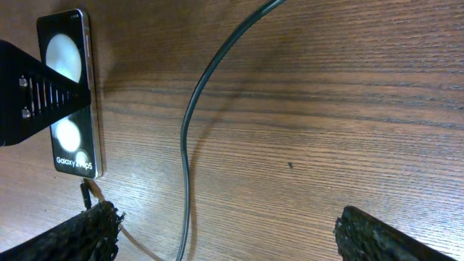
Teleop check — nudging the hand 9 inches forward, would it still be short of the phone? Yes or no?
no
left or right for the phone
left
